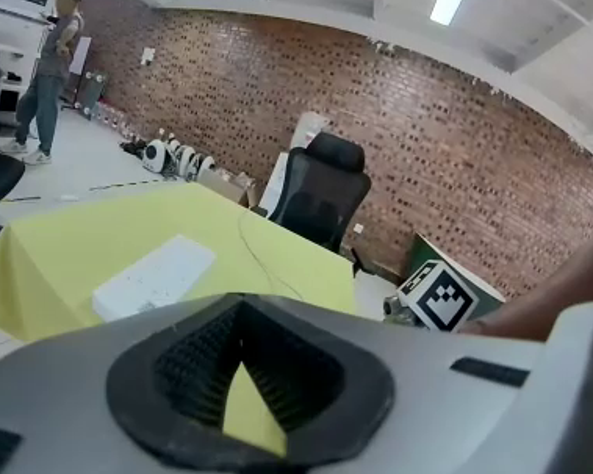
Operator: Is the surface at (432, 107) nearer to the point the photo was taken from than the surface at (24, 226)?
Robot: No.
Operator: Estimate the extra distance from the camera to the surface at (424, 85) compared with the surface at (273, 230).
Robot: 1.39 m.
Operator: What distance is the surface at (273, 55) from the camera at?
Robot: 2.31 m.
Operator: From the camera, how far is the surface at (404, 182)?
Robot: 2.49 m.
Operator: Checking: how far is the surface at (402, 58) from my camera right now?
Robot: 2.07 m.
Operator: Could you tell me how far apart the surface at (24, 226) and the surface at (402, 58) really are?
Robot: 3.10 m.
